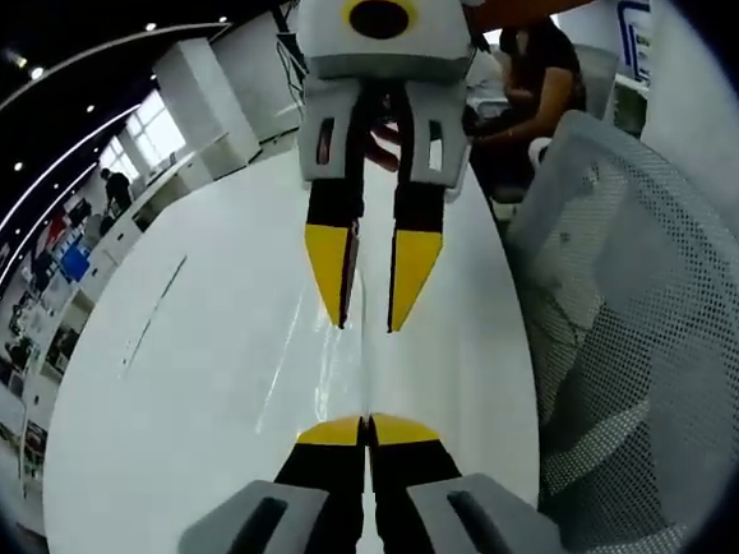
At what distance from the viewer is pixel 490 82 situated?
120.9 cm

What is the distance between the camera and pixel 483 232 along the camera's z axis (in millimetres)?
299

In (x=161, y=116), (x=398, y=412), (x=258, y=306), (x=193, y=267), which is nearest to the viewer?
(x=398, y=412)

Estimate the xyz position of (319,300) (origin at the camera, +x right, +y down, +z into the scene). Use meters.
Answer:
(-0.056, 0.026, 0.298)

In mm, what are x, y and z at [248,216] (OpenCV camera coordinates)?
(-253, -130, 518)

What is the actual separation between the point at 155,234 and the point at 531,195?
1.112 metres

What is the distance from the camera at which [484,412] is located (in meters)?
0.173

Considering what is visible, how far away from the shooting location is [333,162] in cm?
12.3

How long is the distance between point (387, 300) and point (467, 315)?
8.2 centimetres

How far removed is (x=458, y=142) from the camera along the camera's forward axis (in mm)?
115

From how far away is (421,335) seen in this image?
23.5cm

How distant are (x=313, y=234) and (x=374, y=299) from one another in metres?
0.157

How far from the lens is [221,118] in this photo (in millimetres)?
3484

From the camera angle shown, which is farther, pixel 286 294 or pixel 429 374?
pixel 286 294

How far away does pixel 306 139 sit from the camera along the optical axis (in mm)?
122

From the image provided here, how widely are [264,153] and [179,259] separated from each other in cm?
437.6

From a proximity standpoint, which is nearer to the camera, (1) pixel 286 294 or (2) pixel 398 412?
(2) pixel 398 412

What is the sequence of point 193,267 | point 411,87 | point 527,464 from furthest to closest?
1. point 193,267
2. point 527,464
3. point 411,87

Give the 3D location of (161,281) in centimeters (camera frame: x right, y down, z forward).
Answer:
(-46.9, 0.4, 47.7)

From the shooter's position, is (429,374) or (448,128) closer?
(448,128)

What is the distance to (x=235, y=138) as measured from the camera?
12.503ft

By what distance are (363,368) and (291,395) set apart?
73 millimetres

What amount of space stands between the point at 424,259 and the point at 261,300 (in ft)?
0.868
